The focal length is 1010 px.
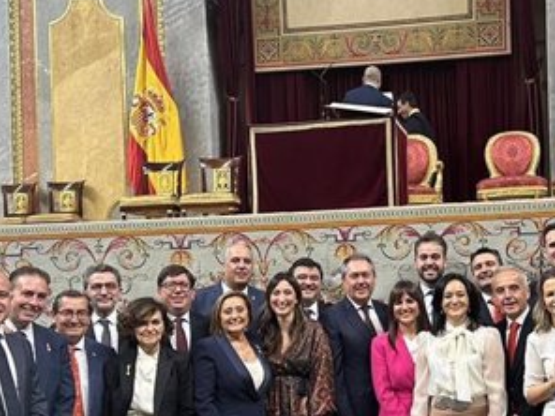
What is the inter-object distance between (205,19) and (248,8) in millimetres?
420

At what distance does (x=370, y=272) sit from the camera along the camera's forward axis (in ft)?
15.7

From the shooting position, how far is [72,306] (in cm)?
408

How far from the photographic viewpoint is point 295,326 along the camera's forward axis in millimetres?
4332

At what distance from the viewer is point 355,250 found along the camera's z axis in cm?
557

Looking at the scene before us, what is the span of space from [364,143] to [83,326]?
264 centimetres

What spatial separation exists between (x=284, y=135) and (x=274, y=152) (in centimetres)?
13

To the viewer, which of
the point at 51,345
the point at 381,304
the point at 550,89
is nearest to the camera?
the point at 51,345

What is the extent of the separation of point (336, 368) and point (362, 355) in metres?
0.13

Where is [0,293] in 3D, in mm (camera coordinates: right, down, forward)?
(-916, 289, 3484)

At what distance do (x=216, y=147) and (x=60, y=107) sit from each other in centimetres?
159

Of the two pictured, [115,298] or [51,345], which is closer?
[51,345]

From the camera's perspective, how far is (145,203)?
7.11 m

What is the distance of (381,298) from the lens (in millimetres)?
5423

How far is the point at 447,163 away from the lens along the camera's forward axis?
9.46 metres

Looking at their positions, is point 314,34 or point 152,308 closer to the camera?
point 152,308

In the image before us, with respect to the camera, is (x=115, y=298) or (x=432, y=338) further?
(x=115, y=298)

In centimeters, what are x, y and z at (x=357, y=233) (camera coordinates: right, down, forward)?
(44, 14, 559)

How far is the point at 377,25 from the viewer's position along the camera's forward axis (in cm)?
963

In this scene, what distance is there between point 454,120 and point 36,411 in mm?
6578

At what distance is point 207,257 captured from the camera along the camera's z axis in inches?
230

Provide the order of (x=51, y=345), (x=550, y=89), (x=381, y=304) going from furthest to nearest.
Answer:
1. (x=550, y=89)
2. (x=381, y=304)
3. (x=51, y=345)

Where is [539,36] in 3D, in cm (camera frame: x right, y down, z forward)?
(246, -162, 940)
